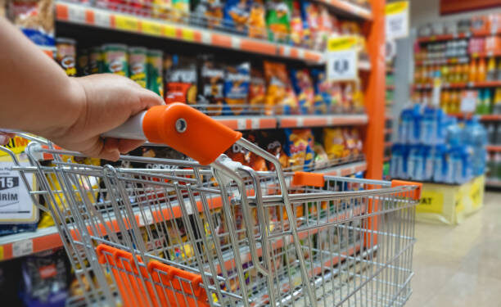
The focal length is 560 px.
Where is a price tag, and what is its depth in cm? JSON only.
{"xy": [342, 59], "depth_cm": 307.4}
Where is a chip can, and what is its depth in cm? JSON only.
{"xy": [155, 71], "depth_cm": 232.4}
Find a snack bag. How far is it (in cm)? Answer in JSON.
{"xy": [212, 84], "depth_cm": 255.4}
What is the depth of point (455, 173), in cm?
413.3
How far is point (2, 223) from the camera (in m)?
1.899
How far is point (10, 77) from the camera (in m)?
1.188
